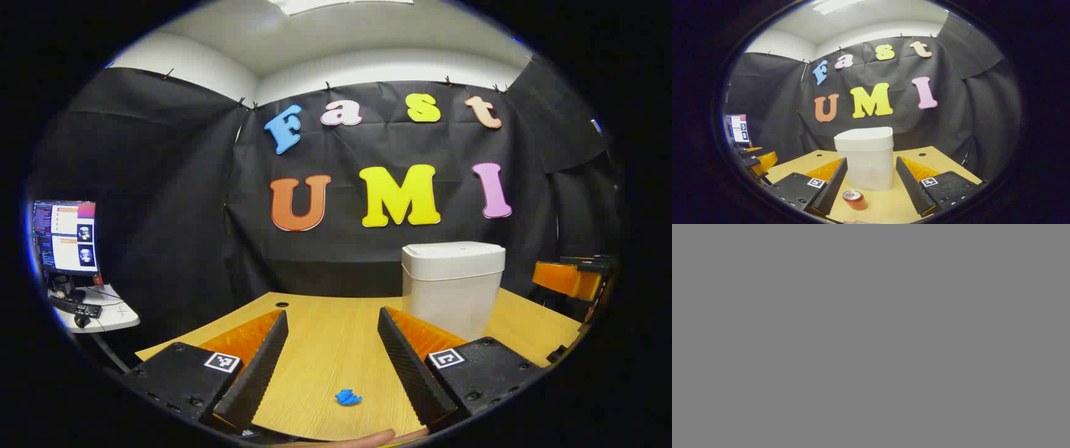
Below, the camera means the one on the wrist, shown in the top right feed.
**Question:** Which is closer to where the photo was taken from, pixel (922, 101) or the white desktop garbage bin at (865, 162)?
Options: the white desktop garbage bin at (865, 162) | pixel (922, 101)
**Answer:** the white desktop garbage bin at (865, 162)

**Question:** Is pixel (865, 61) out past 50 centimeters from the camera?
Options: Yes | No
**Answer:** Yes

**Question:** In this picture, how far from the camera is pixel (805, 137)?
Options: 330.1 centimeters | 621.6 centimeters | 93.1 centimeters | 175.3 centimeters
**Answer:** 93.1 centimeters

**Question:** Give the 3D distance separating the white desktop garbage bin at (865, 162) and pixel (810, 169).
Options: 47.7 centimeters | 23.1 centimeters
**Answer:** 47.7 centimeters

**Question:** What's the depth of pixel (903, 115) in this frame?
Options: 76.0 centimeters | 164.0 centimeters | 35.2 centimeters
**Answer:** 76.0 centimeters

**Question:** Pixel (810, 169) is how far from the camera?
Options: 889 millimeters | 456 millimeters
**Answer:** 456 millimeters

